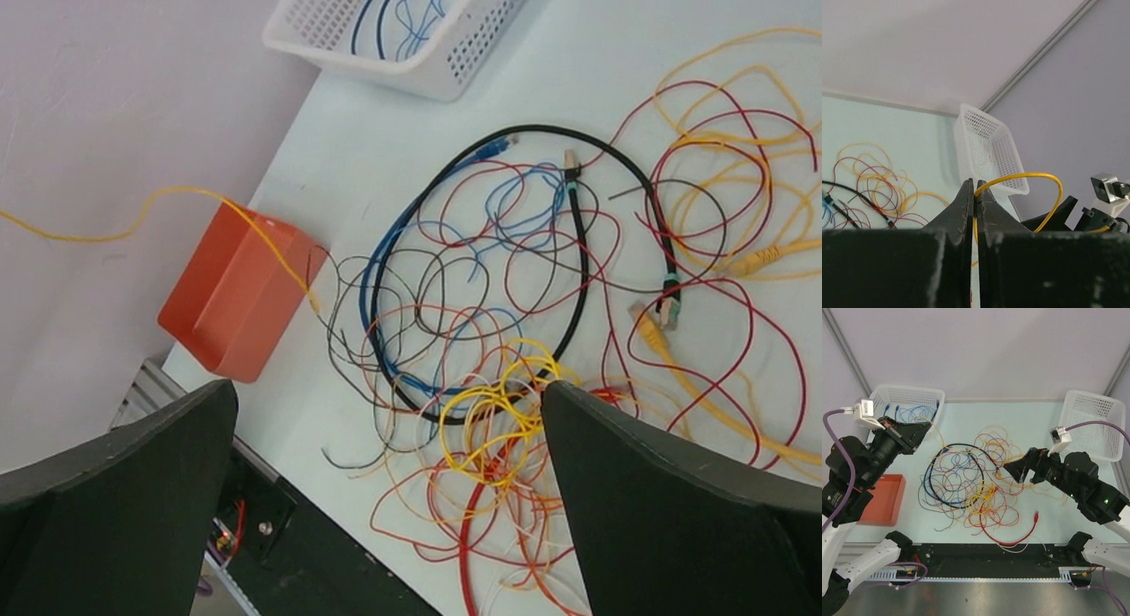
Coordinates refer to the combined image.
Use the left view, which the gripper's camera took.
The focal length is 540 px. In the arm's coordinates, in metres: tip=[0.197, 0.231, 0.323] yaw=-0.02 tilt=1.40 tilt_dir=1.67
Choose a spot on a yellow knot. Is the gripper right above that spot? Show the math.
Yellow knot: pixel (504, 402)
Where the gripper would land: (643, 516)
Offset right in the picture ≈ -0.083 m
Offset up in the picture ≈ 0.093 m
Picture right, in the arm's axes = (cos(yaw), sin(yaw)) = (cos(-0.02), sin(-0.02)) = (1.000, -0.020)
Picture up, in the arm's axes = (-sin(yaw), cos(yaw)) = (0.020, 1.000)
Move = offset right × picture right + offset up × picture up = -0.083 × (1.000, -0.020) + 0.093 × (0.020, 1.000) = (-0.081, 0.095) m
Goal = tip + move = (0.197, 0.231) + (-0.081, 0.095) = (0.116, 0.326) m
Length of the move = √((-0.081)² + 0.095²) = 0.125 m
Lined up (within 0.02 m)? 0.125 ≥ 0.02, so no
